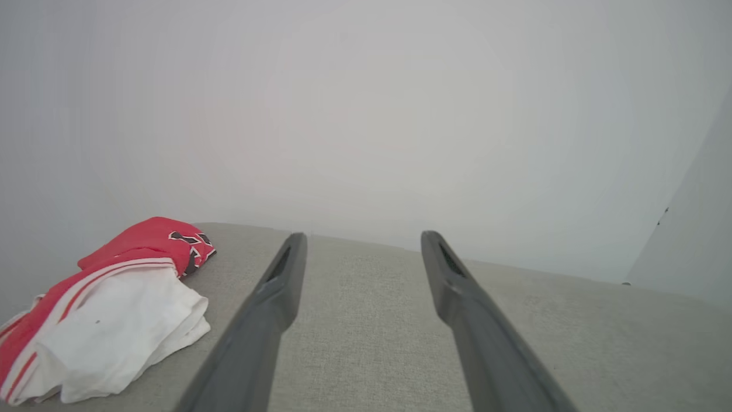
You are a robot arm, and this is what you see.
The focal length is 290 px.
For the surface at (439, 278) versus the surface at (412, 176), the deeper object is the surface at (412, 176).
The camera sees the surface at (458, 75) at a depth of twenty-one inches.
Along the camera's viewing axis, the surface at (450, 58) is twenty-one inches out.
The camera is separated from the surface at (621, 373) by twelve inches.
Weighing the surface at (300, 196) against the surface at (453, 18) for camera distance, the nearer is the surface at (453, 18).
